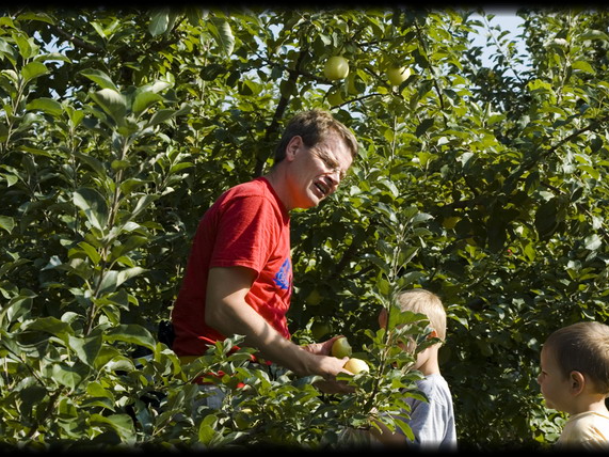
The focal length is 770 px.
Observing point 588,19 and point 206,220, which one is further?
point 588,19

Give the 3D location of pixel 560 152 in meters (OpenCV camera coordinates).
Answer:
(1.02, -0.30, 3.04)

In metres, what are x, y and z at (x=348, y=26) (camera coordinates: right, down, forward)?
(0.19, -0.89, 3.38)

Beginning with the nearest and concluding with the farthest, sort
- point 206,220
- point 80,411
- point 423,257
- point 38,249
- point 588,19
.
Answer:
point 80,411, point 206,220, point 38,249, point 423,257, point 588,19

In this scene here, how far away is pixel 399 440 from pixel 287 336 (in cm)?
47

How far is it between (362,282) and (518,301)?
0.74 m

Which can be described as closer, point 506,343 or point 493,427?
point 506,343

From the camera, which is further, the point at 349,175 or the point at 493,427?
the point at 493,427

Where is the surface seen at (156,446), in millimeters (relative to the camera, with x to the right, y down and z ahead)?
(-308, 454, 1604)

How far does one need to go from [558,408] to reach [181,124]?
251 cm

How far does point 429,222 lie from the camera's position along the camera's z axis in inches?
131

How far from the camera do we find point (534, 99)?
377 cm

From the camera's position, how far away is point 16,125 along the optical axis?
111 inches

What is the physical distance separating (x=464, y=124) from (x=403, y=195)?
0.42 m

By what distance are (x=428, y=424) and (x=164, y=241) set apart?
5.27 ft

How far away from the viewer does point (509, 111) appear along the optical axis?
604 centimetres

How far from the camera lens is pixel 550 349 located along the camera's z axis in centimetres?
239

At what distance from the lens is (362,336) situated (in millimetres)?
3498

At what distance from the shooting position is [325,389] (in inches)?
85.4

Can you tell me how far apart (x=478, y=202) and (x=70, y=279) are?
167 cm

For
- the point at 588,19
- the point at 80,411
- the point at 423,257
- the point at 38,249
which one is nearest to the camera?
the point at 80,411

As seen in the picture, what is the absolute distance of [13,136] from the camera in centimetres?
227

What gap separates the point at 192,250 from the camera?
229cm
